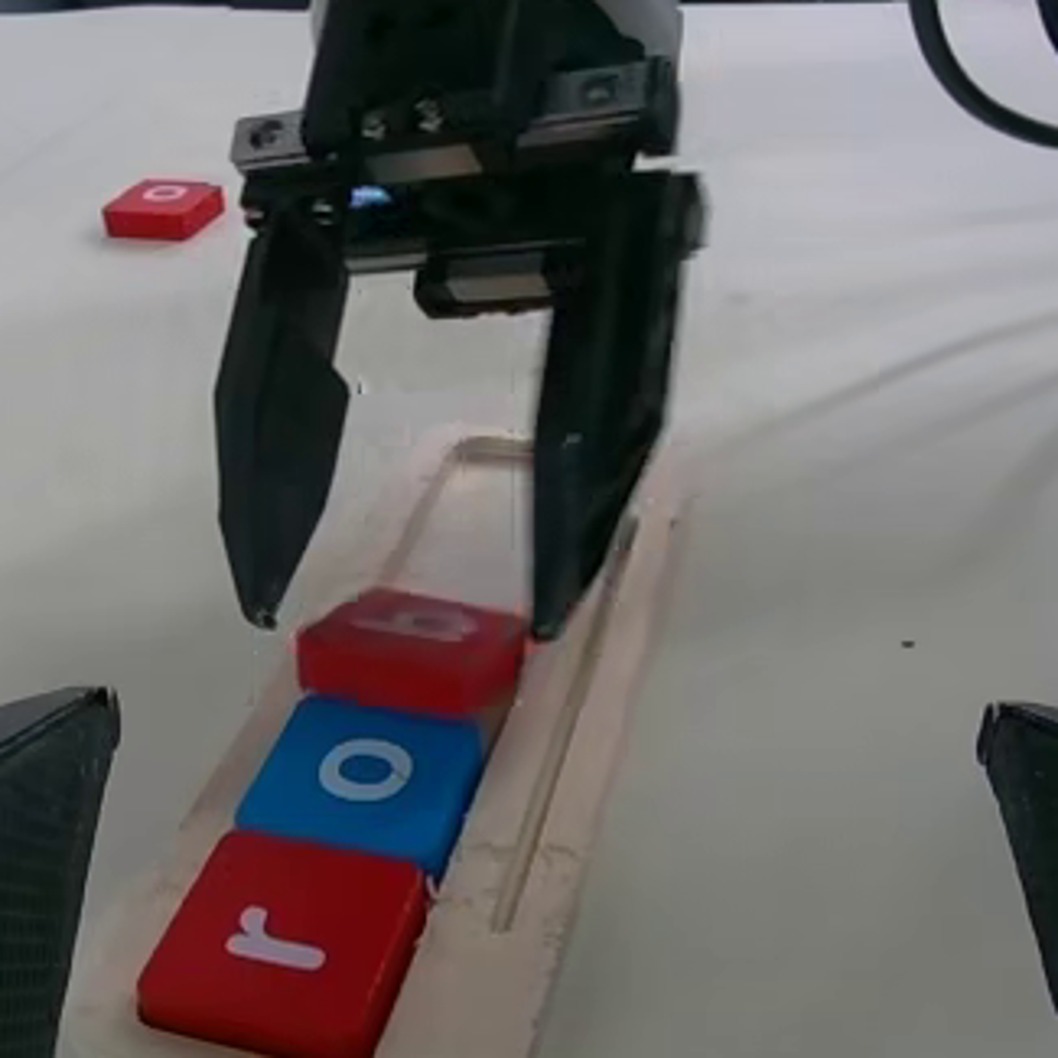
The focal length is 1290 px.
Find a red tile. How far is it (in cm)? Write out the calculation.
Position in the image: (284, 948)
Edge pixels: (174, 919), (402, 975)
Span in pixels = √((402 - 174)² + (975 - 919)²) = 235 px
Real span ≈ 3.0 cm
Distance = focal length × real span / span in pixels = 1290 × 3.0 / 235 = 16.5 cm
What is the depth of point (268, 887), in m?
0.167
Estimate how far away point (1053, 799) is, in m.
0.091
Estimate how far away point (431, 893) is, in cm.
16.9
